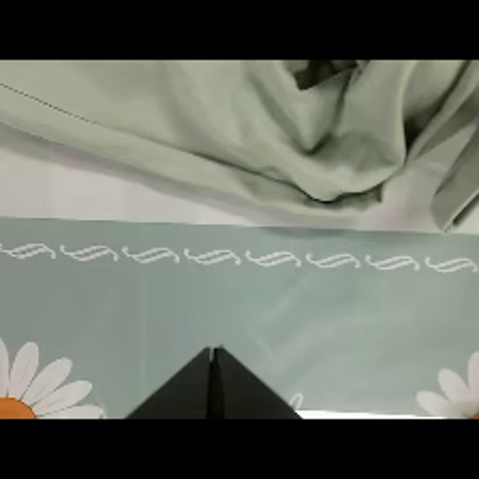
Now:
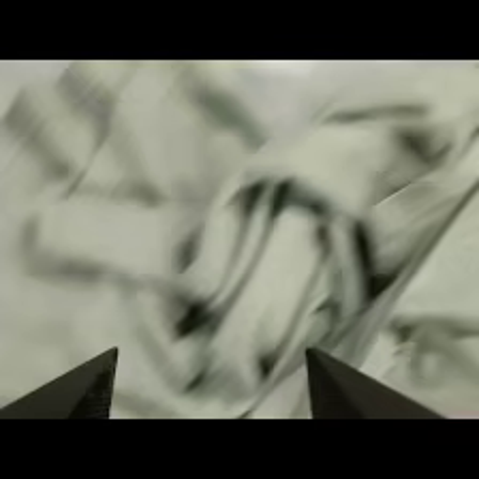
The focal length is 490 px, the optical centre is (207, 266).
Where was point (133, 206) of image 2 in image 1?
out of view
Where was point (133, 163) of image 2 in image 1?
out of view
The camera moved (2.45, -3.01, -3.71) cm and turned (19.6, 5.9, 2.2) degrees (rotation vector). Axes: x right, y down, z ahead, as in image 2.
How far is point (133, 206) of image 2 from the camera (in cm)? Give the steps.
Same point in image 1: out of view, so can't triangulate
Depth by eye ≈ 32.3 cm
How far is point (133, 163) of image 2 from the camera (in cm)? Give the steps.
Same point in image 1: out of view, so can't triangulate
Depth by eye ≈ 32.2 cm
